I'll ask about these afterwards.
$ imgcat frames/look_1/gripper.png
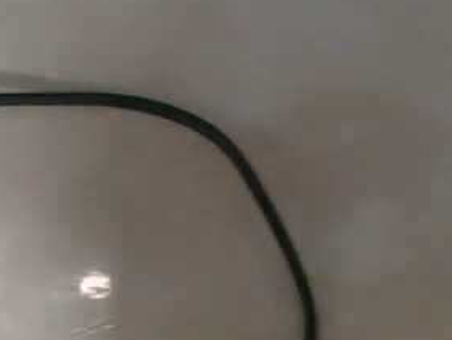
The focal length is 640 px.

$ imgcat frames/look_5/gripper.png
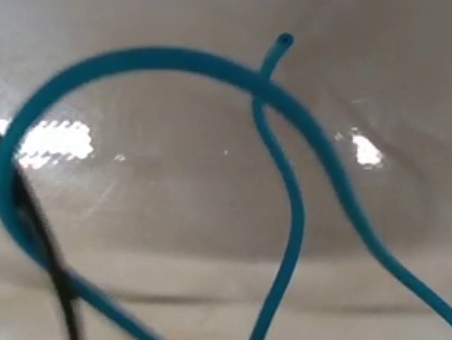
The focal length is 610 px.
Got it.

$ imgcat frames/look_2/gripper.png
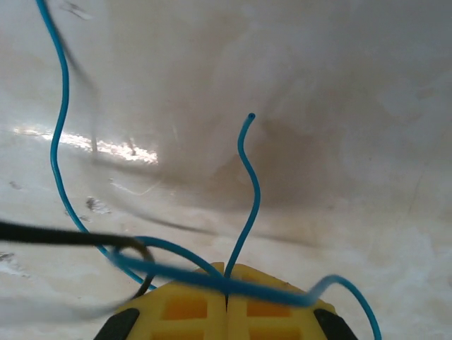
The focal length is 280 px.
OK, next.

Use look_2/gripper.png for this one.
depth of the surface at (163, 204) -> 11.2 centimeters
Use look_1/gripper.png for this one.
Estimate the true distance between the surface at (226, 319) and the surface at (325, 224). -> 2.1 centimeters
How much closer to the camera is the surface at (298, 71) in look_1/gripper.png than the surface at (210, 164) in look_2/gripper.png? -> 2.4 centimeters
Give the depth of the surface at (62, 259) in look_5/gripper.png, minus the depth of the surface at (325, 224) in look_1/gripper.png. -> 2.4 centimeters
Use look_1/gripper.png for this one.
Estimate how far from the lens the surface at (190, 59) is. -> 8.2 centimeters
